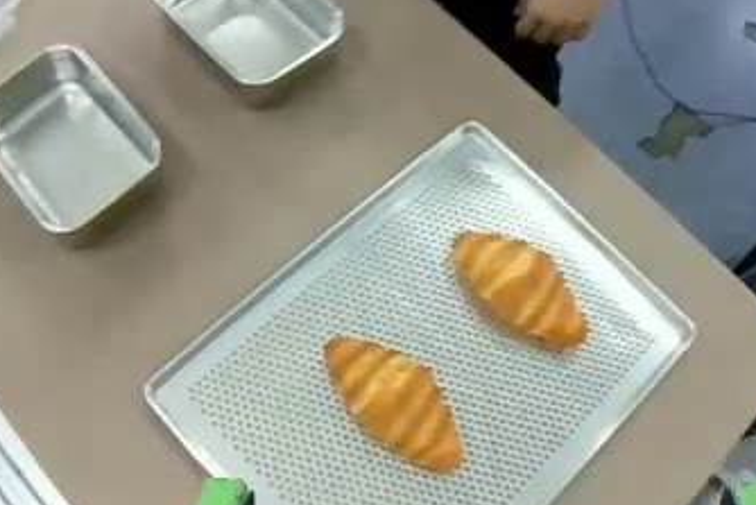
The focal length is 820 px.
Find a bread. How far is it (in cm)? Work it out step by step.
Location: (392, 395)
Endpoints: (334, 337), (459, 462)
Size in the image = sqrt((459 - 334)**2 + (462 - 337)**2) = 177 px
True size ~ 14.5 cm
Distance from the camera = focal length * true size / size in the image = 820 * 14.5 / 177 = 67.2 cm
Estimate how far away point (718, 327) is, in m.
0.778
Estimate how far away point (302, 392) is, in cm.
67.3
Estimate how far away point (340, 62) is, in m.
0.807
